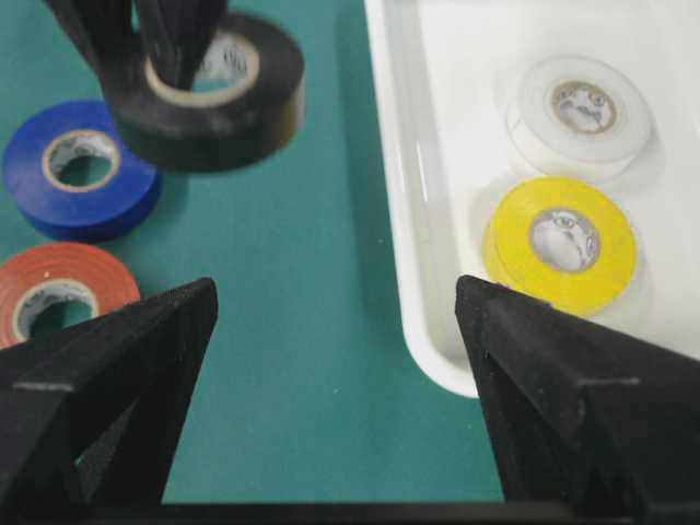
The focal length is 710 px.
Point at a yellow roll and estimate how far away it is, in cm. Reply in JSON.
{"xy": [560, 246], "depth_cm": 36.1}
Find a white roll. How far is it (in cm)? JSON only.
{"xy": [580, 109], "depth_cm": 39.6}
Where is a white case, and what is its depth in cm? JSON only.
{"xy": [410, 219], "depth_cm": 32.8}
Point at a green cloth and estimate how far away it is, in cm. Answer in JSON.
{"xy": [307, 329], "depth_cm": 33.7}
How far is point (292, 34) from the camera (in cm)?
41.2
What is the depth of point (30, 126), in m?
0.345
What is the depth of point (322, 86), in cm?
40.0
